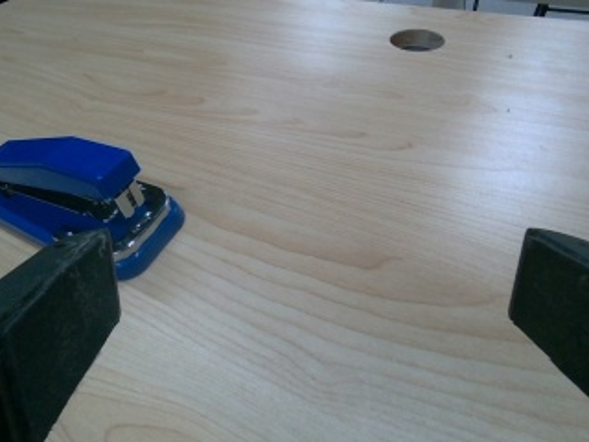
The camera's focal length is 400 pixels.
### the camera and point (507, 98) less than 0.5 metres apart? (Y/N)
Y.

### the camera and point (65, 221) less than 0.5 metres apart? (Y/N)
Y.

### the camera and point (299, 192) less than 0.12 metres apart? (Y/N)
N.

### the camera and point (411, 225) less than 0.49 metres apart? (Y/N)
Y.

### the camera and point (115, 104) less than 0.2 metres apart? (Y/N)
N.

